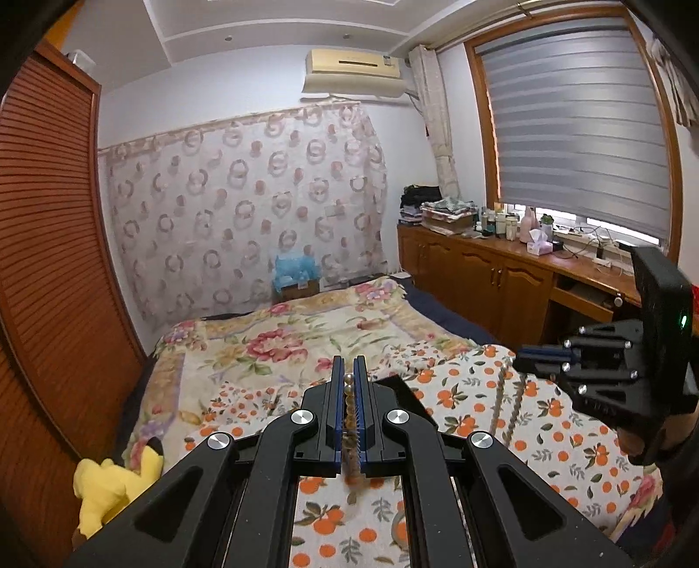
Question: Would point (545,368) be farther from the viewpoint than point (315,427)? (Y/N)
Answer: Y.

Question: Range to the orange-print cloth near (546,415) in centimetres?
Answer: 34 cm.

